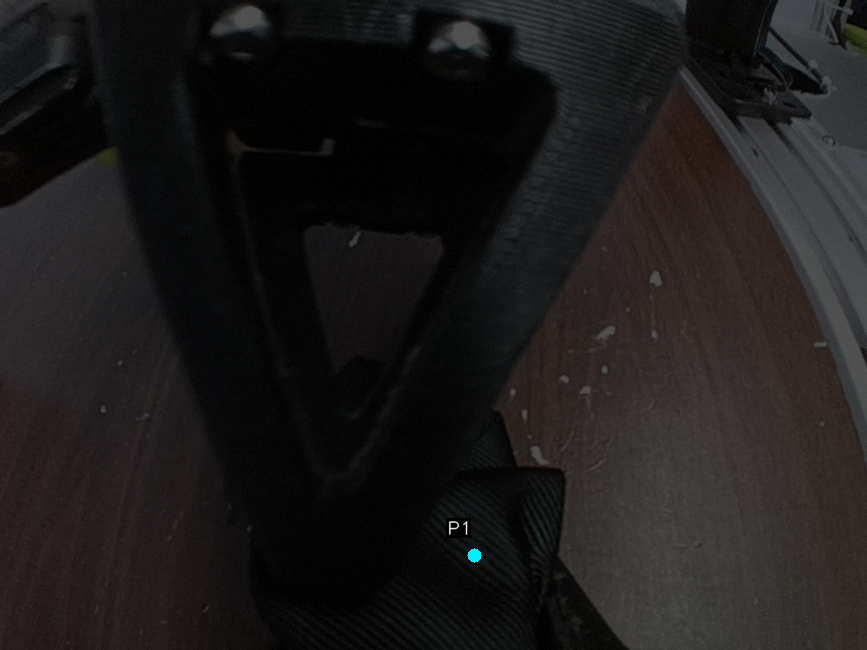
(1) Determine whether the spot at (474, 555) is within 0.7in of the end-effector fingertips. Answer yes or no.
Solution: No.
